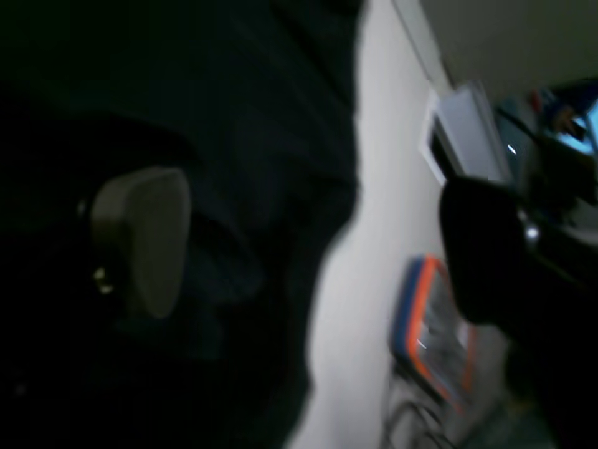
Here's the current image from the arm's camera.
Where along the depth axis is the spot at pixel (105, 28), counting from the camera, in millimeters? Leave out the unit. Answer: 148
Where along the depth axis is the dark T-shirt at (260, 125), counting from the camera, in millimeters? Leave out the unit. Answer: 213
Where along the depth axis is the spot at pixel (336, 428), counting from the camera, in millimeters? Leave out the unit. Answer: 259
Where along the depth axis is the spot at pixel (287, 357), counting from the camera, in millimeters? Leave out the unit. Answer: 217
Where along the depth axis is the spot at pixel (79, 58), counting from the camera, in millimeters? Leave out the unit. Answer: 140
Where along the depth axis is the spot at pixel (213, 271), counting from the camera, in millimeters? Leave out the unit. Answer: 180
